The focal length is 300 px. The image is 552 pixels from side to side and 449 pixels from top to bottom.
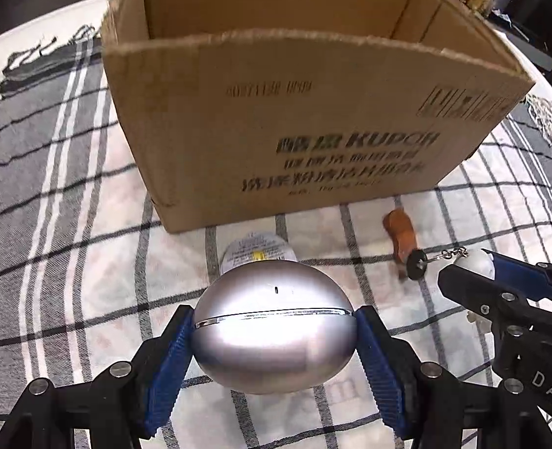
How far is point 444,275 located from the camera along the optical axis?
0.142 m

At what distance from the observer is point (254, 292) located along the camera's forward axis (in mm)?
104

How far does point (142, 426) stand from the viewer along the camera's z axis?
6.1 cm

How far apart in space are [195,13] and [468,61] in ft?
0.617

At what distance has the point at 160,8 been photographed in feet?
0.550

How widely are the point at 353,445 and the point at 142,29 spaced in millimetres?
311

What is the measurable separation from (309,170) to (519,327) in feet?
0.434

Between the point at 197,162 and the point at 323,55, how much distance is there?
0.242 feet

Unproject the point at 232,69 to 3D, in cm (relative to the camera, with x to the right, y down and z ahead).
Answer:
(-1.4, -5.2, 9.1)

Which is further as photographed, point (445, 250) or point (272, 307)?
point (445, 250)

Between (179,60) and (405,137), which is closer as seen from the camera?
(179,60)

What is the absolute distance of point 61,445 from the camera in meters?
0.049

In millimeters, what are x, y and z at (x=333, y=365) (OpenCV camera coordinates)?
(21, 52, 101)

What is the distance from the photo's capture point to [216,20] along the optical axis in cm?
19.4

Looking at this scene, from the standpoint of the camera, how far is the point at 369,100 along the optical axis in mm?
120

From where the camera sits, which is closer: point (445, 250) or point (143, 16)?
point (143, 16)

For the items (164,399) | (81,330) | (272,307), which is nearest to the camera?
(164,399)

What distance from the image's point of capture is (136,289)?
189 mm

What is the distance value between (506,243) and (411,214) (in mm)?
129

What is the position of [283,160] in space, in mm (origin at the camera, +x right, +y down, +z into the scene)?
(4, -33, 152)

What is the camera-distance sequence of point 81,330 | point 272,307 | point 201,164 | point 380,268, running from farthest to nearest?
1. point 380,268
2. point 81,330
3. point 201,164
4. point 272,307

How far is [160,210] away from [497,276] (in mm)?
203

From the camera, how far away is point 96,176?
0.713 ft
